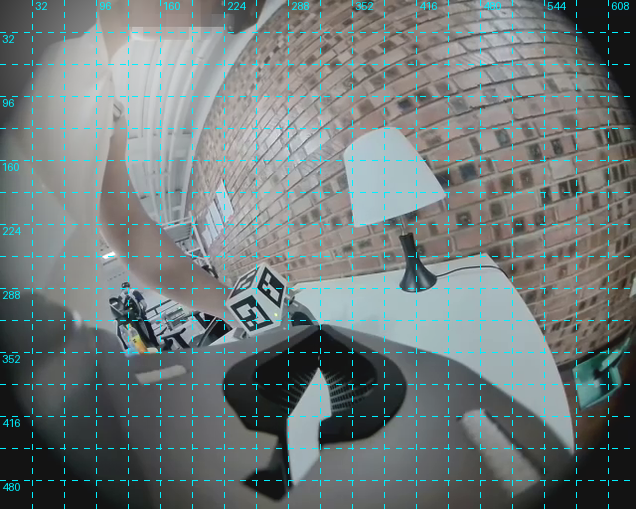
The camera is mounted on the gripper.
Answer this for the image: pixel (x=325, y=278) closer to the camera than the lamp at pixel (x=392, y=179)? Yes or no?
No.
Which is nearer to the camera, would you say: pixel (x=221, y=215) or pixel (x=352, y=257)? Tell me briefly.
Pretty sure it's pixel (x=352, y=257).
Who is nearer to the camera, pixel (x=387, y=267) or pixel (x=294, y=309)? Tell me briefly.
Pixel (x=294, y=309), it seems.
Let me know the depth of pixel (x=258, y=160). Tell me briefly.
About 68 cm.
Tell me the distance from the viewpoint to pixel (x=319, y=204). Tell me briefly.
57 cm.
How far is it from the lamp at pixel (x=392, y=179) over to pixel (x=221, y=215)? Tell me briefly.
approx 138 cm
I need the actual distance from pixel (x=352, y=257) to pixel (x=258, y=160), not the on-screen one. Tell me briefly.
approx 68 cm
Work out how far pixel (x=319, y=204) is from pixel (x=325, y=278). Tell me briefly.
I get 33 cm.
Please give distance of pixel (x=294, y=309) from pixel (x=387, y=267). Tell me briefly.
The distance is about 37 cm.
